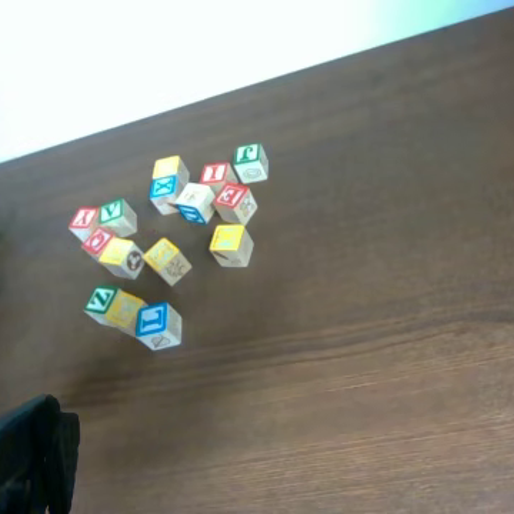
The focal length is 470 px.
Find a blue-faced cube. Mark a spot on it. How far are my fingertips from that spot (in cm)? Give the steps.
Where the fingertips would meet: at (290, 426), depth ≈ 9.5 cm
Blue-faced cube: at (157, 319), depth ≈ 42.0 cm
Forward = object depth − fingertip depth = 42.0 − 9.5 = 32.5 cm
Right of the fingertips ≈ -12.1 cm
Down from the fingertips ≈ 2.3 cm
Distance = √(forward² + right² + down²) = √(32.5² + (-12.1)² + 2.3²) = 34.8 cm
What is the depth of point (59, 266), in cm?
54.1
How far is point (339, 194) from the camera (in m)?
0.488
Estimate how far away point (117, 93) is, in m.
0.636
